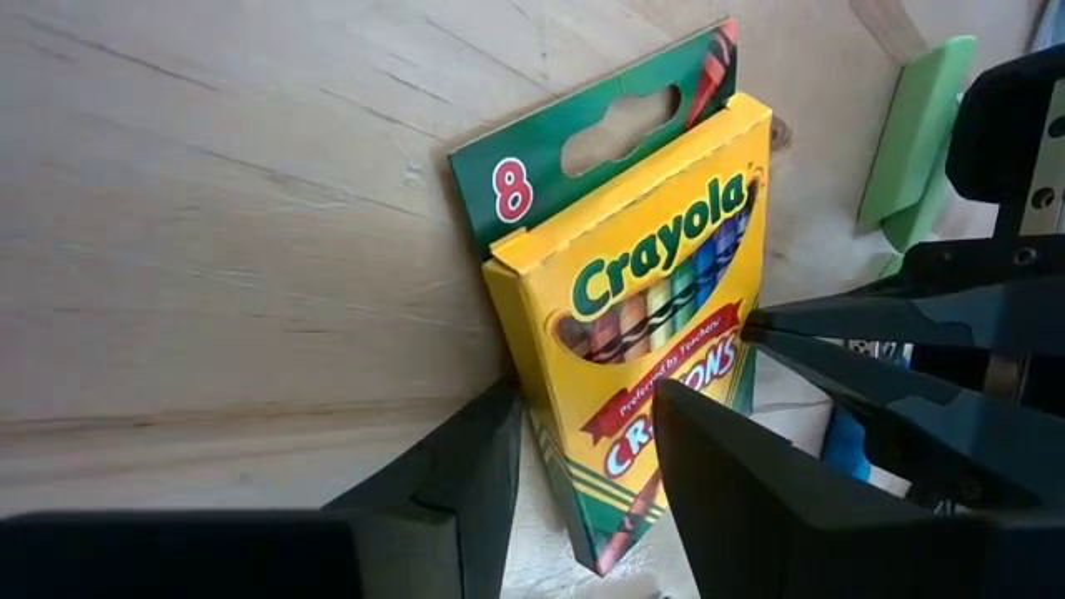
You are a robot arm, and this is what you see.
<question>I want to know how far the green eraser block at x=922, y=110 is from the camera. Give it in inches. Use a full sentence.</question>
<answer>Looking through the camera, the green eraser block at x=922, y=110 is about 6.4 inches away.</answer>
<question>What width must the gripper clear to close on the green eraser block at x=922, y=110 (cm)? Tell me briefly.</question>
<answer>The green eraser block at x=922, y=110 measures 2.0 centimetres across.</answer>
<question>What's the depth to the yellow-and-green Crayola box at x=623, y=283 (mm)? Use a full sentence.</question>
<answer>From the viewpoint of this photo, the yellow-and-green Crayola box at x=623, y=283 is 100 millimetres away.</answer>
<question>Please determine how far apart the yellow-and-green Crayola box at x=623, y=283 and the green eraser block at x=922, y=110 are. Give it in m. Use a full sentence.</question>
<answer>Measured point to point, the yellow-and-green Crayola box at x=623, y=283 and the green eraser block at x=922, y=110 are 0.130 metres apart.</answer>
